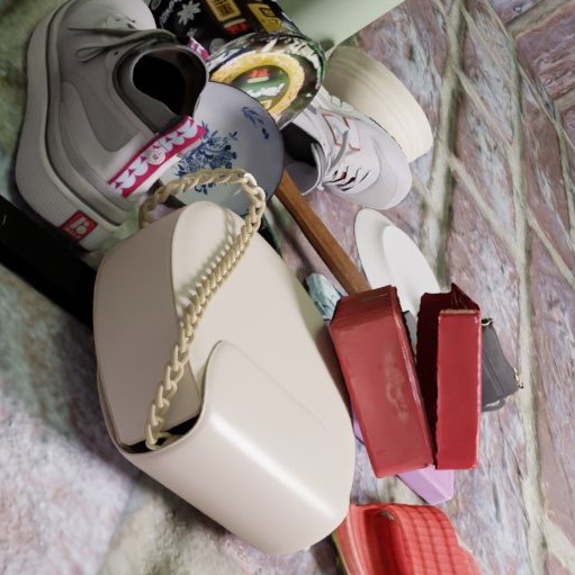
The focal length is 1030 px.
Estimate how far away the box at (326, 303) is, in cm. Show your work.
Edge pixels: (304, 280), (445, 503)
True size ≈ 24.3 cm
Size in pixels = √((445 - 304)² + (503 - 280)²) = 264 px
Distance = focal length × true size / size in pixels = 1030 × 24.3 / 264 = 94.8 cm
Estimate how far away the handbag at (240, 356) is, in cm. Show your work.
Edge pixels: (184, 208), (279, 555)
True size ≈ 23.5 cm
Size in pixels = √((279 - 184)² + (555 - 208)²) = 360 px
Distance = focal length × true size / size in pixels = 1030 × 23.5 / 360 = 67.2 cm
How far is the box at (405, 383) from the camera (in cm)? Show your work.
Edge pixels: (385, 286), (385, 478)
True size ≈ 14.8 cm
Size in pixels = 478 - 286 = 192 px
Distance = focal length × true size / size in pixels = 1030 × 14.8 / 192 = 79.4 cm
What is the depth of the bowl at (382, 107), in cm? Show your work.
Edge pixels: (330, 55), (432, 146)
True size ≈ 14.9 cm
Size in pixels = √((432 - 330)² + (146 - 55)²) = 137 px
Distance = focal length × true size / size in pixels = 1030 × 14.9 / 137 = 112.0 cm
